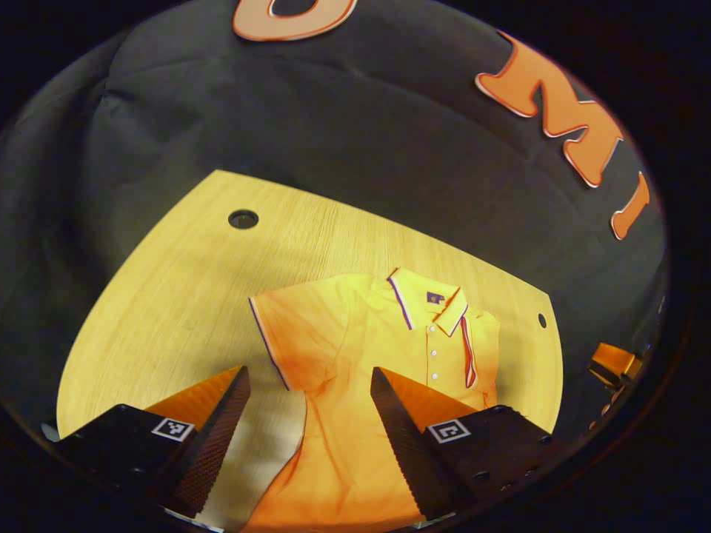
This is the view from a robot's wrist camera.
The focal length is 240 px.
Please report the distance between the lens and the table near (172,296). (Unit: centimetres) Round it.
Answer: 25 cm
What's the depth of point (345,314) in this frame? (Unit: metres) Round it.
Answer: 0.35 m
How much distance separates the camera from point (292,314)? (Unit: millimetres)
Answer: 312 mm
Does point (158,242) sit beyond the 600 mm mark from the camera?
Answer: no
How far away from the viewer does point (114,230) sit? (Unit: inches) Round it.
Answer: 15 in
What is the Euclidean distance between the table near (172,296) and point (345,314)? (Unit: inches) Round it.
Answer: 10 in
